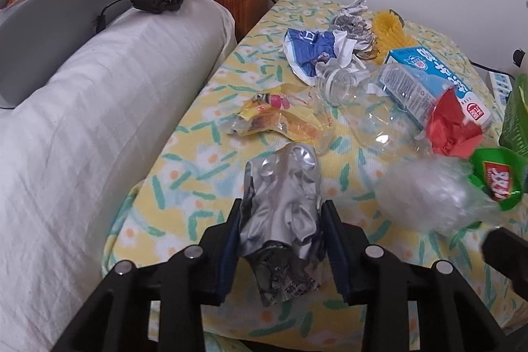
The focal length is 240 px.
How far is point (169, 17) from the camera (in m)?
0.207
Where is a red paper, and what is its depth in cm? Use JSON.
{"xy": [453, 137], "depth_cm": 12.4}
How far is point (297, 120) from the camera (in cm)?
15.9
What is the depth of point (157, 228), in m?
0.119
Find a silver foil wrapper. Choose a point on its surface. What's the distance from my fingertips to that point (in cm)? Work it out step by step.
Where the fingertips would meet: pixel (282, 213), depth ≈ 13.1 cm
Silver foil wrapper: pixel (281, 240), depth ≈ 8.2 cm
Forward = object depth - fingertip depth = 8.2 - 13.1 = -4.9 cm
Right of the fingertips ≈ 0.0 cm
Down from the fingertips ≈ -0.3 cm
Distance = sqrt(forward^2 + right^2 + down^2) = sqrt((-4.9)^2 + 0.0^2 + (-0.3)^2) = 4.9 cm
